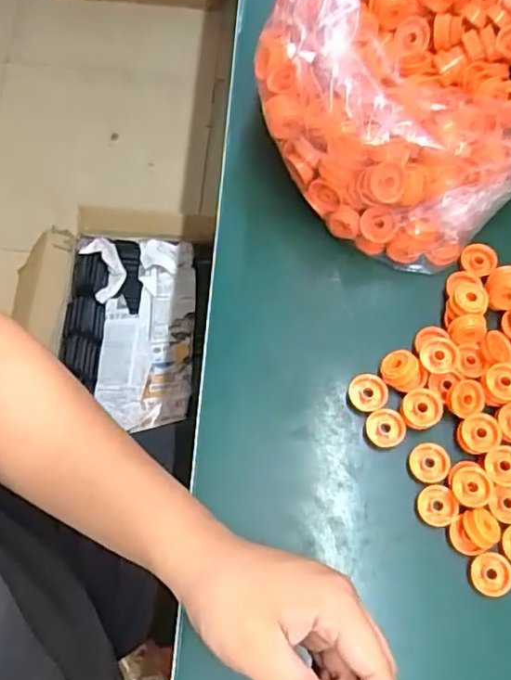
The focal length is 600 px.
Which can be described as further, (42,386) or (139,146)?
(139,146)

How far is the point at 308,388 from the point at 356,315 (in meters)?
0.07

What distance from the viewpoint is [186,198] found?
1.44 m

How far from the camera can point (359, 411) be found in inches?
16.05

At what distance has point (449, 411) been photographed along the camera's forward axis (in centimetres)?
40.4

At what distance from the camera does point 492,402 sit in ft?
1.32

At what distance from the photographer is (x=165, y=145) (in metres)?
1.44

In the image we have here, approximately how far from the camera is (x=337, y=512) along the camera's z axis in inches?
15.11

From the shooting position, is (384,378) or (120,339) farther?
(120,339)

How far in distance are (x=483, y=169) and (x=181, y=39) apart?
129.8 cm

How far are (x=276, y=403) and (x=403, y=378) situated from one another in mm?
89

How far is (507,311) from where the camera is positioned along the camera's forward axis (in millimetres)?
430

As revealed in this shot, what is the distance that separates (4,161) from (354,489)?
4.615 ft

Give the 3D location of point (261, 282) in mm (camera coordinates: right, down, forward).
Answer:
(5, -42, 473)

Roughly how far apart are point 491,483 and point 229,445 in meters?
0.17

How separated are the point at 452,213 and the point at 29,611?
368 mm

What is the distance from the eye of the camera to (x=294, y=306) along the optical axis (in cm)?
45.7

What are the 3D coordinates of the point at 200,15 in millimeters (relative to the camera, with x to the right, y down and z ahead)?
(-132, -780, 1560)

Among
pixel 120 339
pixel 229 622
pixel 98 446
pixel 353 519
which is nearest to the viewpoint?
pixel 229 622

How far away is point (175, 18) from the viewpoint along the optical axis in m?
1.54

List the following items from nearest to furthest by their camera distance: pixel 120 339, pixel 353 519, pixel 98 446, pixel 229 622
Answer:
pixel 229 622, pixel 98 446, pixel 353 519, pixel 120 339

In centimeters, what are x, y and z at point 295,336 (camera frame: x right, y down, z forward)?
(3.0, -0.1, 44.6)

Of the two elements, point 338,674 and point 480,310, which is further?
point 480,310
